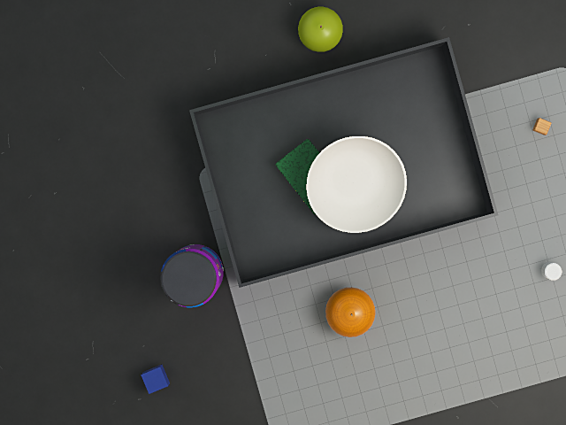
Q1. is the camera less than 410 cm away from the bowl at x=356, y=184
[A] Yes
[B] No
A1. A

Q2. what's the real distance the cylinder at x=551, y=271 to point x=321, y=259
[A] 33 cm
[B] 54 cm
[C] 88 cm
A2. A

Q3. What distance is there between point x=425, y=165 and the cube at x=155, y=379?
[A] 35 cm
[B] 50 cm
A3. B

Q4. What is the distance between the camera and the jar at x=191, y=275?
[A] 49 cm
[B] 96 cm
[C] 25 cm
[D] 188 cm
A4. D

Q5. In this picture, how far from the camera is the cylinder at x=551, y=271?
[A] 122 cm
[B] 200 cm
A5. B

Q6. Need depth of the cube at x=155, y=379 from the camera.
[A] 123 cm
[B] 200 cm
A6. B

